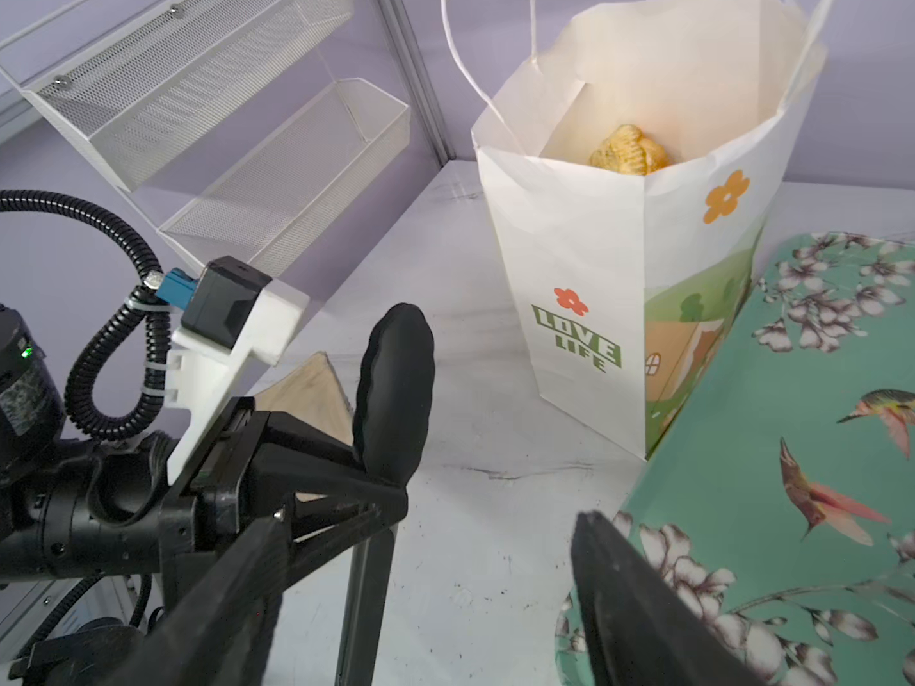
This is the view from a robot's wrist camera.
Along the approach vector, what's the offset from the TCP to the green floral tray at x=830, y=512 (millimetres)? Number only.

135

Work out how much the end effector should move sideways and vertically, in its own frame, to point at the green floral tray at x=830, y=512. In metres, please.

right 0.282; down 0.173

